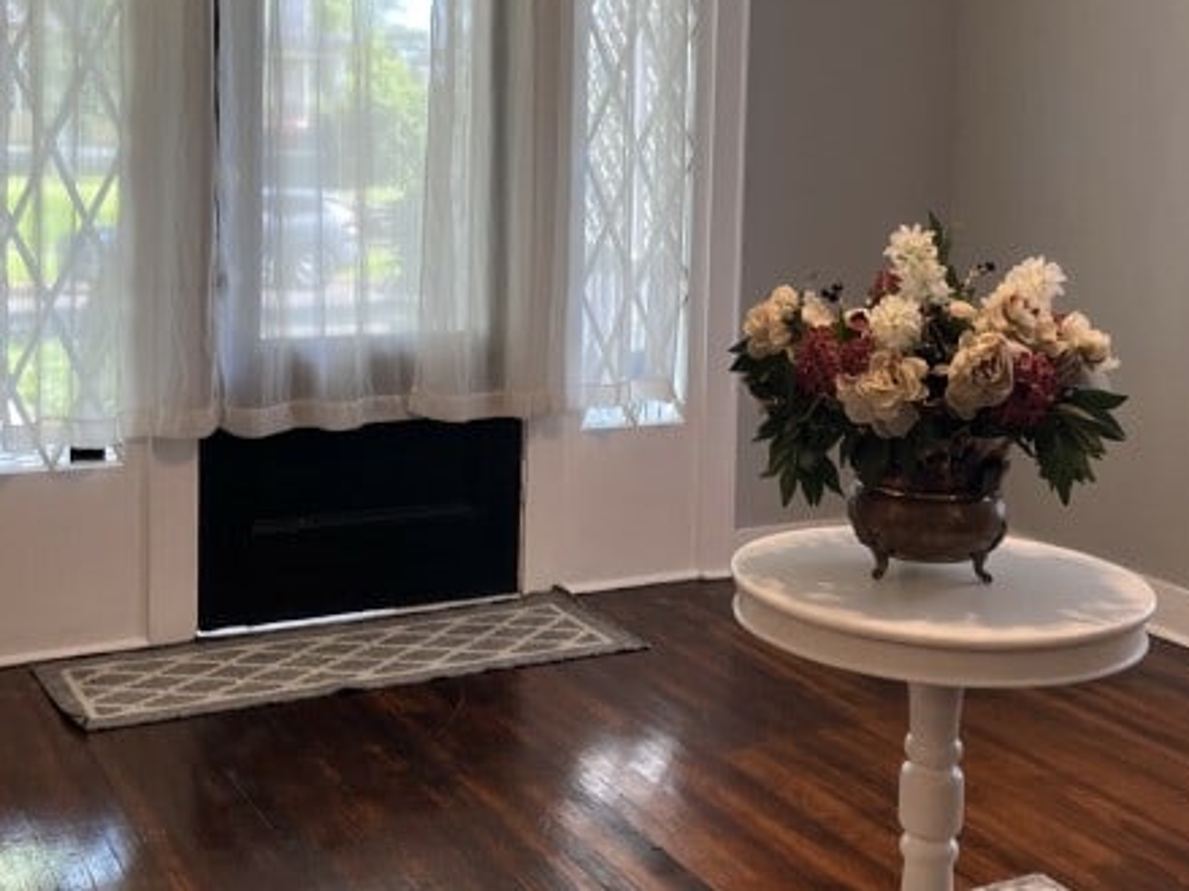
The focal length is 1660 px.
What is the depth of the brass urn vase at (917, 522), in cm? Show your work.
Endpoints: (846, 511), (1005, 511)
Real size ≈ 20.7 cm
Size in pixels = 1005 − 846 = 159 px
Depth = focal length × real size / size in pixels = 1660 × 20.7 / 159 = 216.1 cm
